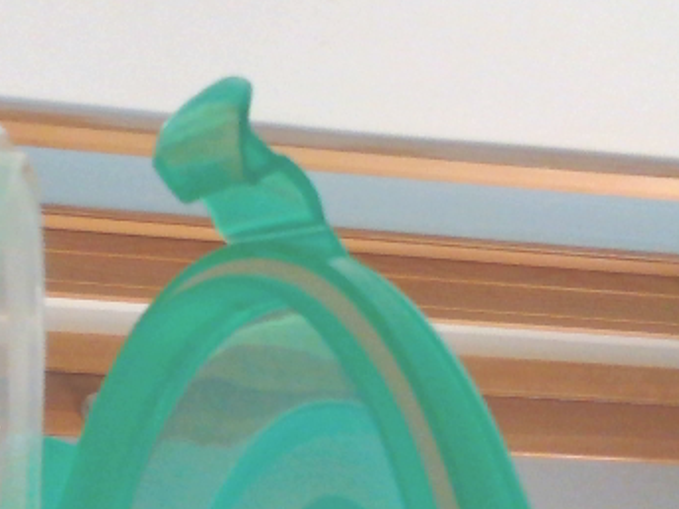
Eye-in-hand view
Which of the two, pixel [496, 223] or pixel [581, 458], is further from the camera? Pixel [581, 458]
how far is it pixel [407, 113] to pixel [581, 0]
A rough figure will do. About 18cm
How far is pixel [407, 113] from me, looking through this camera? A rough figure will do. About 92cm
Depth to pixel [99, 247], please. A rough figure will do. About 153cm
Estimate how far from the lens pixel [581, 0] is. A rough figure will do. About 79cm
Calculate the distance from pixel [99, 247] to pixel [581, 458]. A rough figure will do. About 91cm
